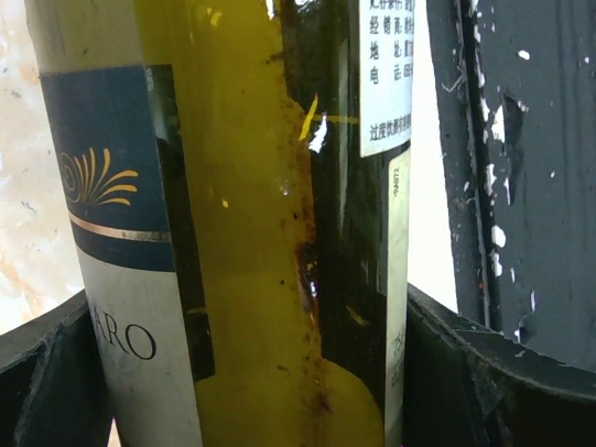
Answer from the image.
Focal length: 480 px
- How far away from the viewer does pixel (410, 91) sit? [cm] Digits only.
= 8.6
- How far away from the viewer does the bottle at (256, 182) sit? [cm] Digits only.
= 7.3
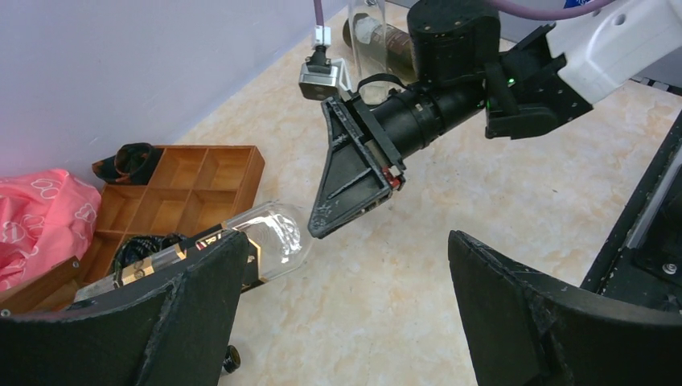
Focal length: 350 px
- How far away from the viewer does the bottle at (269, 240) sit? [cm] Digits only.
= 29.2
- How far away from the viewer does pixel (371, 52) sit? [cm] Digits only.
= 66.9
